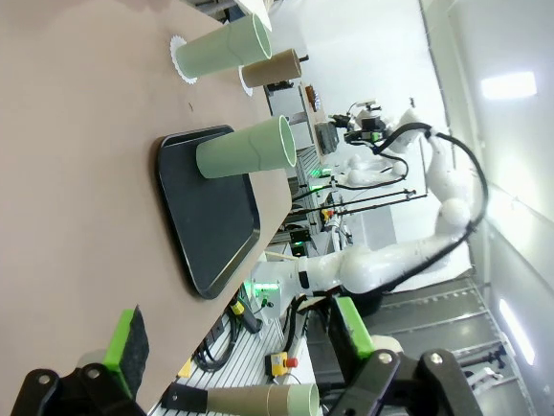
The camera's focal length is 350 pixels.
estimated width of the cups (m)	0.07
the cups span (m)	0.17
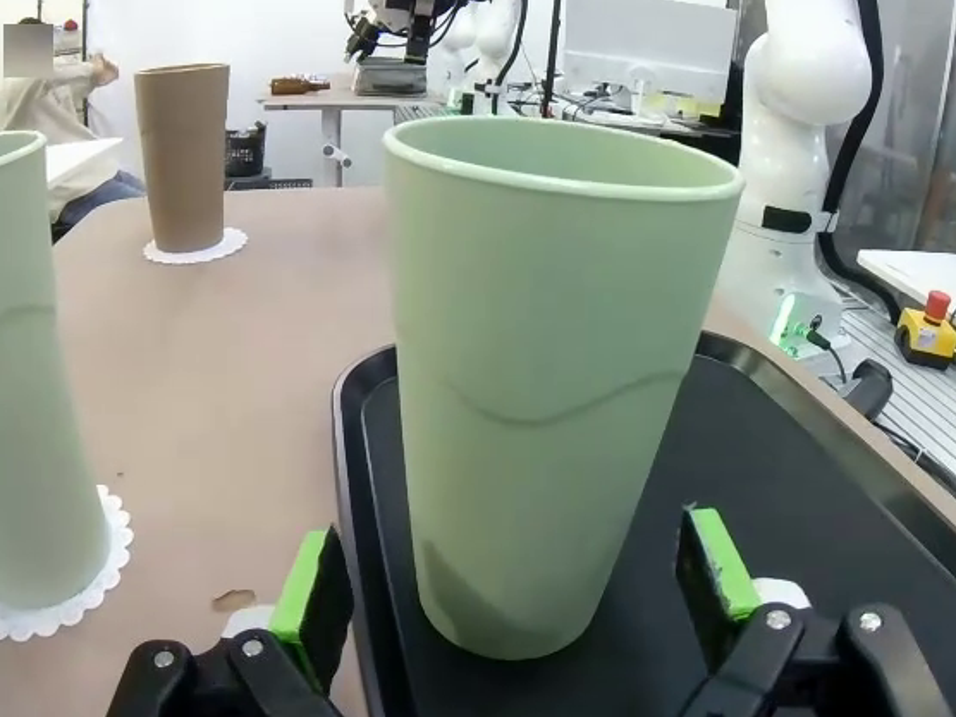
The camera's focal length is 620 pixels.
estimated width of the tumbler (m)	0.07
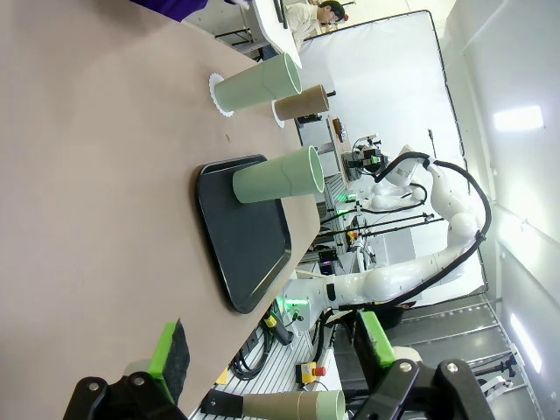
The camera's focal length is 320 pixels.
estimated width of the tray cup (m)	0.07
